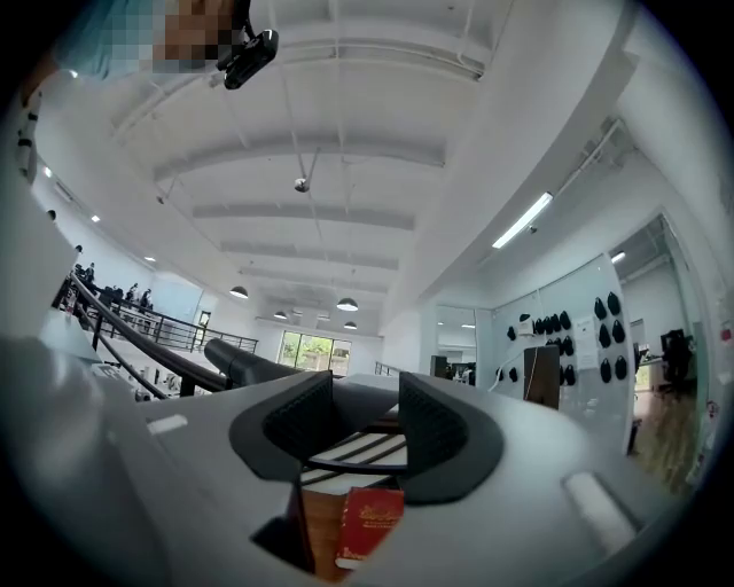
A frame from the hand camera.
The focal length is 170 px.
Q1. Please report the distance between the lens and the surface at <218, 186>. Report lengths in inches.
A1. Looks like 109.1 in.

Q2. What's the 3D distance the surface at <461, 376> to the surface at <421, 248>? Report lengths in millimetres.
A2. Roughly 4034 mm.

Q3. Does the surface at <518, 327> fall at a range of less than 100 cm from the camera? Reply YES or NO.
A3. NO

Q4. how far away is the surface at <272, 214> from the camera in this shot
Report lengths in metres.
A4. Somewhere near 3.445 m.

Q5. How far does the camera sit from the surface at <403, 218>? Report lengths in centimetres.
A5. Estimated at 344.2 cm.

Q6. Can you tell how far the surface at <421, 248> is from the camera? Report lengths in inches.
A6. Looks like 118.1 in.

